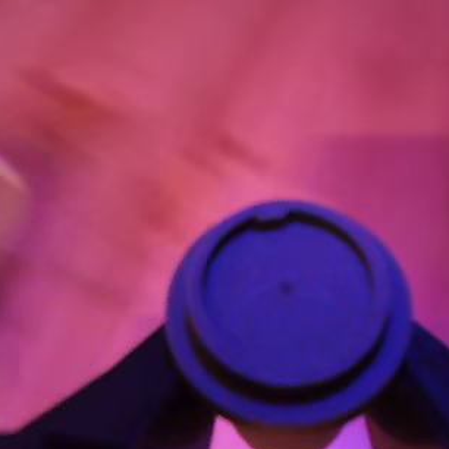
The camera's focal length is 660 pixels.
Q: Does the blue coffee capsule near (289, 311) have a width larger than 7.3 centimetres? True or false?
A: false
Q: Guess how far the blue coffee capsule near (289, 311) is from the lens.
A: 9 centimetres
